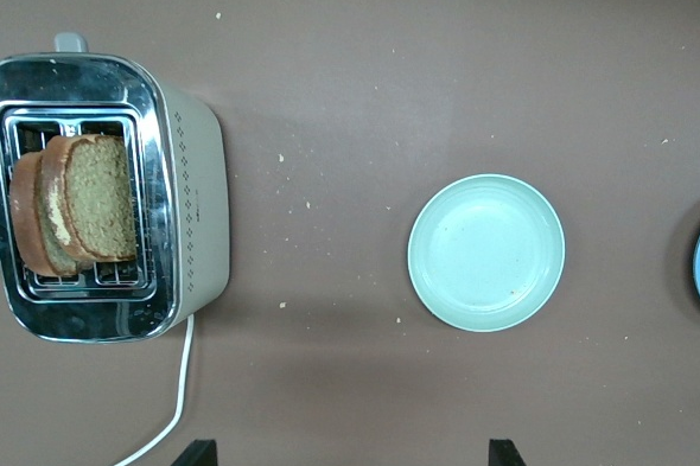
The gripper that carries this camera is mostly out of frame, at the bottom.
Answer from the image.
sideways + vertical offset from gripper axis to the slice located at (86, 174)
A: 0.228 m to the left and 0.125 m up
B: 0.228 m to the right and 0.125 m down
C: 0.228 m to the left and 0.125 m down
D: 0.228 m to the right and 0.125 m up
A
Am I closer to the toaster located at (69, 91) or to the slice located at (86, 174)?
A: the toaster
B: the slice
B
